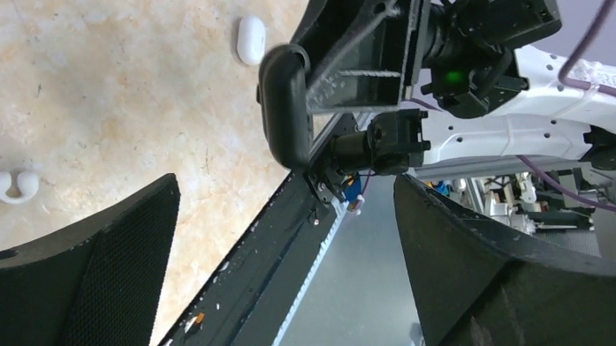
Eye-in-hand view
* **the white earbud at pixel (26,180) fingertip range (inches):** 8.3
